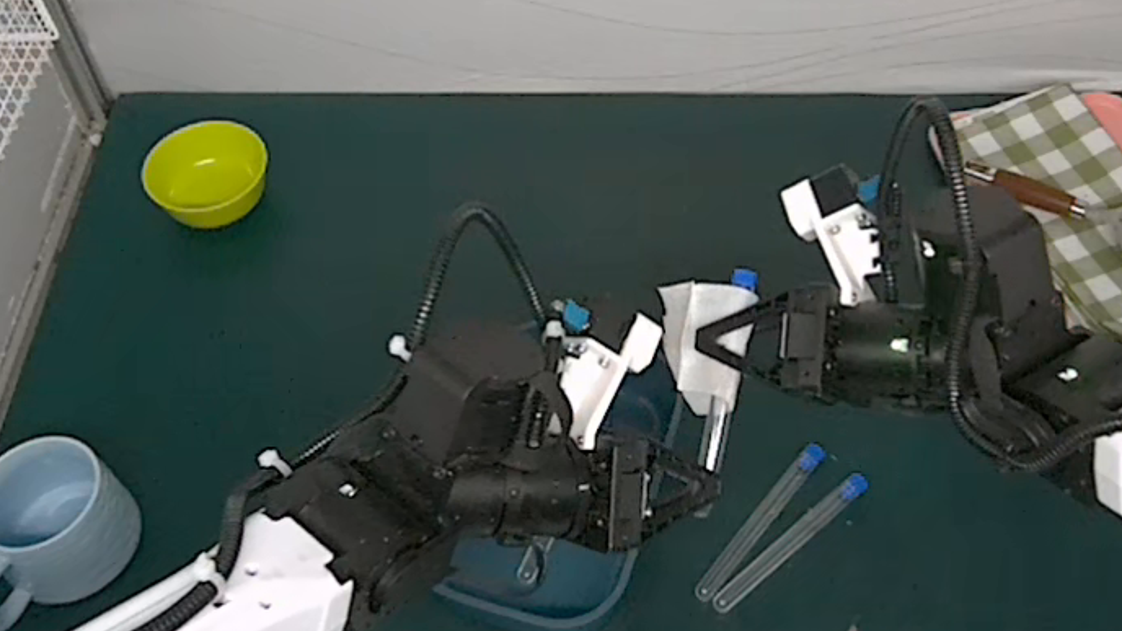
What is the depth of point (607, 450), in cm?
68.0
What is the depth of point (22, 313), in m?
1.13
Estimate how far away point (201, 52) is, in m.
1.22
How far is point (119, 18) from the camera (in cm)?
118.8
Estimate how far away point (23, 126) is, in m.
0.78
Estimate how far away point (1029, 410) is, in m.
0.61
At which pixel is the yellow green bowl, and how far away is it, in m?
(209, 173), 1.140 m
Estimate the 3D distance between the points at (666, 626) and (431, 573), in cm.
32.1
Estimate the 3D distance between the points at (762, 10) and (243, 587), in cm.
82.8
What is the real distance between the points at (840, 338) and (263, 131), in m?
0.66
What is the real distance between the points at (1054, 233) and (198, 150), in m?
0.81
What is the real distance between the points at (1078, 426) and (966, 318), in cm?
8.0
